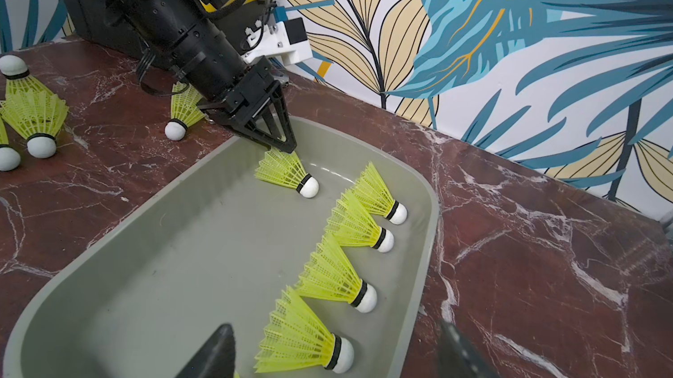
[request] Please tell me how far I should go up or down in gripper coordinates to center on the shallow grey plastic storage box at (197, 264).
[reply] 139 millimetres down.
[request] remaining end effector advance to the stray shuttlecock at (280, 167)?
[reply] ~279 millimetres.
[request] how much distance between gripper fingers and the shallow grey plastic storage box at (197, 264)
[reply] ~269 millimetres.
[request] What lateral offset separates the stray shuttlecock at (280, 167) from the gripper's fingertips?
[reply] 71 millimetres left.
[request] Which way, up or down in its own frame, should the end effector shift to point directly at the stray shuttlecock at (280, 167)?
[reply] Down.
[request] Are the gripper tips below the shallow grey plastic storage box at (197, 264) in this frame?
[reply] Yes.
